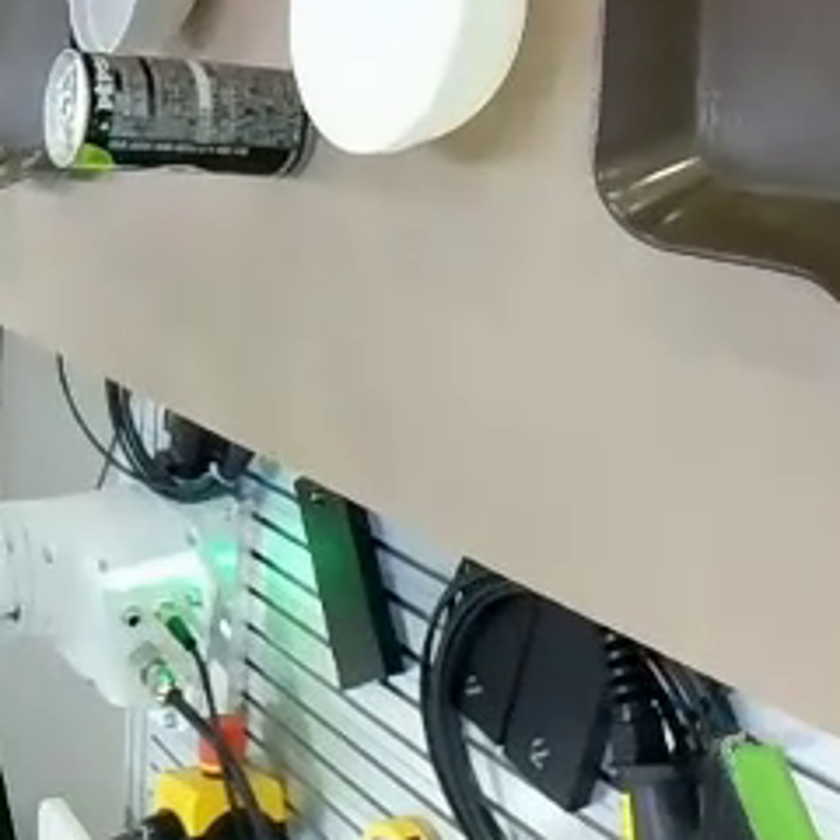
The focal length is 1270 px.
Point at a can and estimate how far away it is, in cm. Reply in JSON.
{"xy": [117, 113], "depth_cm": 51.9}
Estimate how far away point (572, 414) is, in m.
0.438
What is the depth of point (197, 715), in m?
0.938
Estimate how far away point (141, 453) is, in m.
1.027
